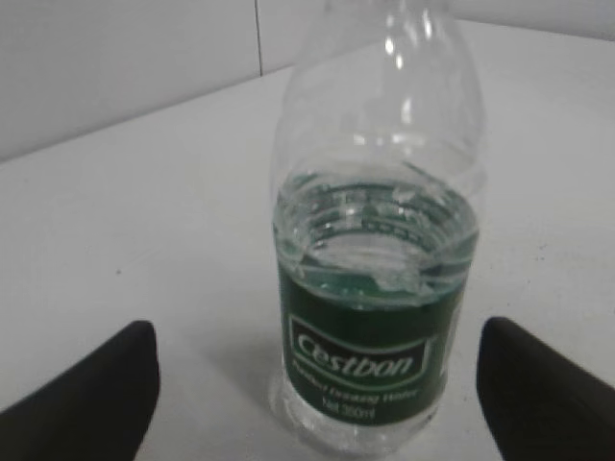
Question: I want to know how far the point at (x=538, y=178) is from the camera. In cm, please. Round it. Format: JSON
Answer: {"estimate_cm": 34}

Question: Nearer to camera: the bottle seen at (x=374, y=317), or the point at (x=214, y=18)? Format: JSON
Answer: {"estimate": "bottle seen at (x=374, y=317)"}

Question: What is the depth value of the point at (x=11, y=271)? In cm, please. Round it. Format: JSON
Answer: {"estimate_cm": 25}

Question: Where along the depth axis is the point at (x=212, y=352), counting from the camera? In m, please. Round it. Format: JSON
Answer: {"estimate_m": 0.21}

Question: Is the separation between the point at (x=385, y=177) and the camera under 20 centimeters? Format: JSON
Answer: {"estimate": false}

